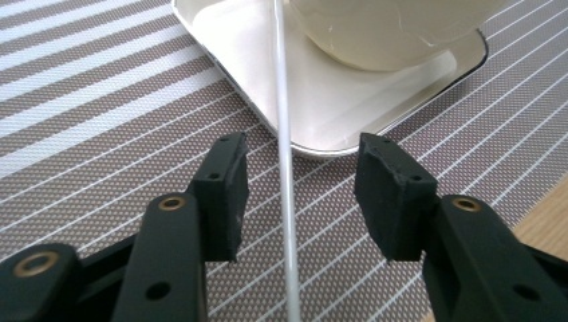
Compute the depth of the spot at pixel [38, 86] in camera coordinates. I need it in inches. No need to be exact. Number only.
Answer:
6
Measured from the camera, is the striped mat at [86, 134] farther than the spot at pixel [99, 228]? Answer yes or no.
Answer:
Yes.
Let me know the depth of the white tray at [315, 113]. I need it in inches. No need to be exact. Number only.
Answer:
6
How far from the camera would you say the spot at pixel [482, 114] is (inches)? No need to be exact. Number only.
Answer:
7
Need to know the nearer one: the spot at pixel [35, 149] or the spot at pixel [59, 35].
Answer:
spot at pixel [35, 149]
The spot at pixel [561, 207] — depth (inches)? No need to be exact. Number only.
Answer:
6
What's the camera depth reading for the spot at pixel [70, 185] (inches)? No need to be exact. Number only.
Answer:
5
